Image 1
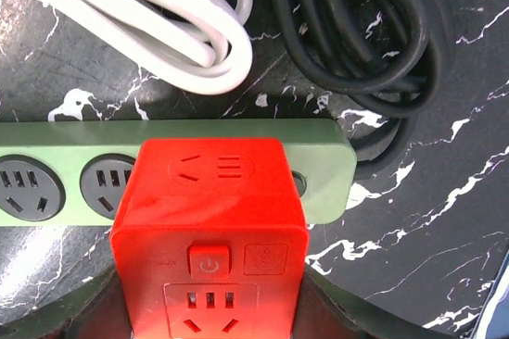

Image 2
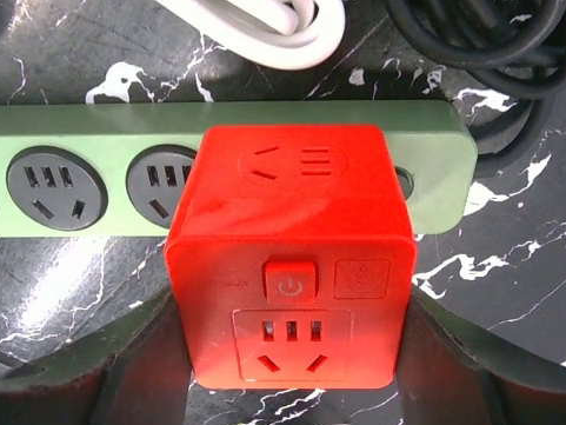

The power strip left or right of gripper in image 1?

left

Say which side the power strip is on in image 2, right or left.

left

